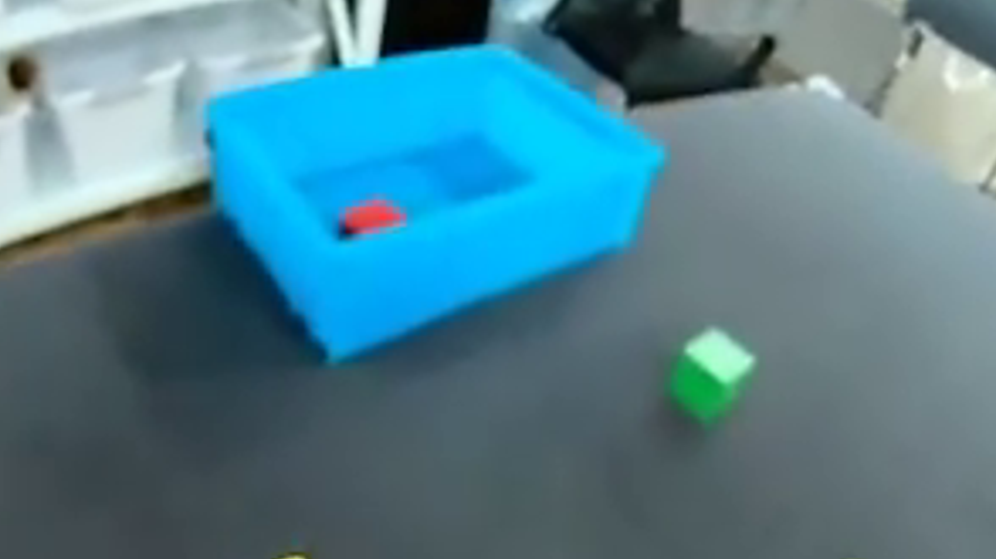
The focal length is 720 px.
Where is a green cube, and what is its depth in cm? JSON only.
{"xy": [713, 370], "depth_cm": 35.8}
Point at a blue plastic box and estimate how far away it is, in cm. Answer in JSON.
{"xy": [492, 218], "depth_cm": 35.4}
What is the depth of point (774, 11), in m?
2.845
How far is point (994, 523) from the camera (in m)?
0.357
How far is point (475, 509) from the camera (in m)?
0.295
